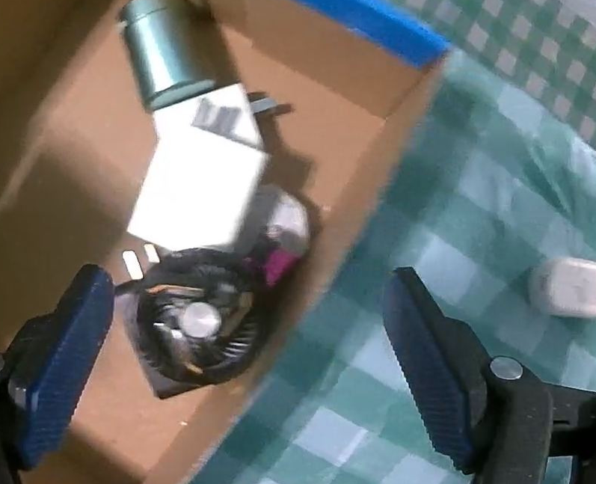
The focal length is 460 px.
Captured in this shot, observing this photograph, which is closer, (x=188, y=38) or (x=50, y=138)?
(x=188, y=38)

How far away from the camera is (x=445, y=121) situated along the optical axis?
10.58 inches

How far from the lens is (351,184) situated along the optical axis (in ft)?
0.835

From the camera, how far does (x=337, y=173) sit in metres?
0.266

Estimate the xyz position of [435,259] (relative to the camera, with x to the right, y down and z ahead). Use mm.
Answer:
(83, 12, 270)

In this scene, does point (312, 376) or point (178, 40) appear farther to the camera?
point (312, 376)

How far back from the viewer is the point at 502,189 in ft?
0.890

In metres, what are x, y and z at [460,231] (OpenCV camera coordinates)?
(0.099, -0.004, 0.270)

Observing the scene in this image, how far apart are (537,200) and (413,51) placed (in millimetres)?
160

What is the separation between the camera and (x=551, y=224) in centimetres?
27.3

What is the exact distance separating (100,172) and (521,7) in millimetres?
669

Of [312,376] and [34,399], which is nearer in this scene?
[34,399]

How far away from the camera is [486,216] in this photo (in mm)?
271

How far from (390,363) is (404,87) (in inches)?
6.27

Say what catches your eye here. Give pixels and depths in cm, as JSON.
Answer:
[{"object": "black fan", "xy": [197, 329], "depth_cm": 18.1}, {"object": "white case", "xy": [577, 288], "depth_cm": 24.7}, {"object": "checked tablecloth", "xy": [528, 270], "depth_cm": 27.3}]

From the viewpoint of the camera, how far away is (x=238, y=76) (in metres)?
0.262

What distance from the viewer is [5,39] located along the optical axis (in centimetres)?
21.7

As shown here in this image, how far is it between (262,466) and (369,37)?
9.81 inches
